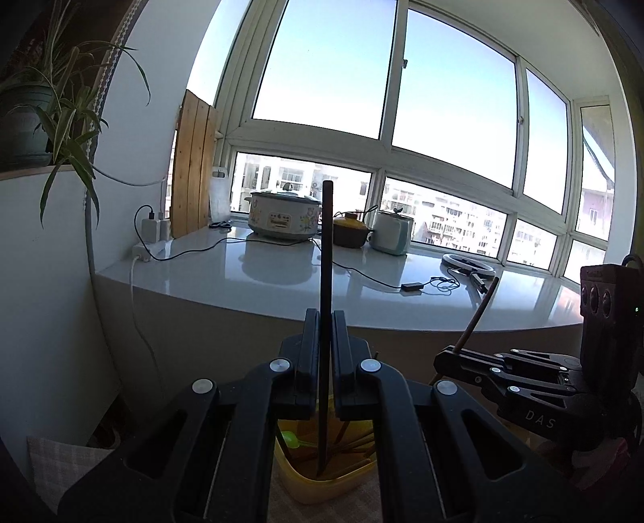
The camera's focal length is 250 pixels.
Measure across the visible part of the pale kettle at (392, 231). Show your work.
Actual span ≈ 15.3 cm
Opposite edges: (372, 228), (411, 234)
Span in pixels = sqrt((411 - 372)^2 + (234 - 228)^2) = 39 px
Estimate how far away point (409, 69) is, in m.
0.92
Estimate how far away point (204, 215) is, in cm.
83.8
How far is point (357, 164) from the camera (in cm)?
103.3
